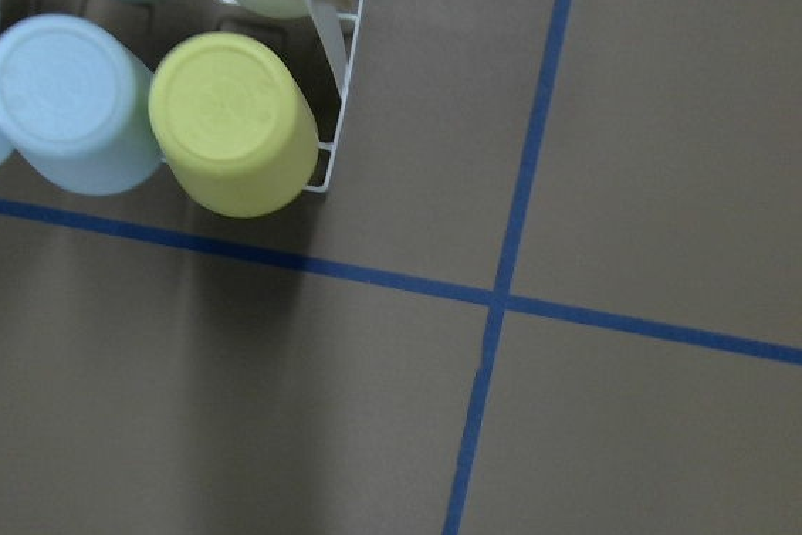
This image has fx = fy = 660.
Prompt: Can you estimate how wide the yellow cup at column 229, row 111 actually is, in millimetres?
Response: 59

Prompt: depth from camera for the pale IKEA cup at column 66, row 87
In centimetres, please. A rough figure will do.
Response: 25

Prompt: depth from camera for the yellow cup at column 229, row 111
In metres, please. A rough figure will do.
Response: 0.25

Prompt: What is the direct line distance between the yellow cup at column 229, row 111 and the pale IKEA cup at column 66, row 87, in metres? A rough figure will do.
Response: 0.06

